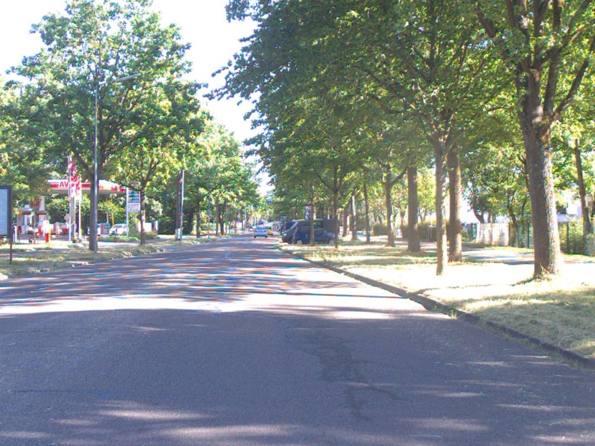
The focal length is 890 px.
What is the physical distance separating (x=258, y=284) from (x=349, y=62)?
23.6 ft

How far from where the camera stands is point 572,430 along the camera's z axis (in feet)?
22.8

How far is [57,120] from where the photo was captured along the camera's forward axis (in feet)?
148

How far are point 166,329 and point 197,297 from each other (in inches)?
225

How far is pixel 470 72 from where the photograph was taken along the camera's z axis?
88.0 feet

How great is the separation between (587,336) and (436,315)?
180 inches

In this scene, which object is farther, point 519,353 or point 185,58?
point 185,58

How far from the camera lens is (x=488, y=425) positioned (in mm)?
6993

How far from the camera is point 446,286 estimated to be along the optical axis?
67.3 feet

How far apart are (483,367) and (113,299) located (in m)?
9.64

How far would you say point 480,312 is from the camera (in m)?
15.6

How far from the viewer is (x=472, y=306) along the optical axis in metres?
16.3

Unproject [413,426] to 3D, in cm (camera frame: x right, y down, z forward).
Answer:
(89, 149, 682)

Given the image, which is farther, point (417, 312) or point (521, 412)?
point (417, 312)

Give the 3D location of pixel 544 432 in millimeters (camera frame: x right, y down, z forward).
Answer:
(1891, 1528, 6819)

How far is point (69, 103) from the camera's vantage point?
154ft

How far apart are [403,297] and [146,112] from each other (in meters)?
34.9

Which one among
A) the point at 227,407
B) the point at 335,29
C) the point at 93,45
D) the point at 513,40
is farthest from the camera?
the point at 93,45

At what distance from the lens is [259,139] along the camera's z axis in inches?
2048

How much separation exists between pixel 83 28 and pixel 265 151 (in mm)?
11928

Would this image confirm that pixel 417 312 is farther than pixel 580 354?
Yes

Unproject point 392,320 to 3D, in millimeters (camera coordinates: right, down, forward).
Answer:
(1591, 1568, 14934)

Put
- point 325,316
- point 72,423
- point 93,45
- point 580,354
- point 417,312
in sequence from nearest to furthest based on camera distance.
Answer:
1. point 72,423
2. point 580,354
3. point 325,316
4. point 417,312
5. point 93,45
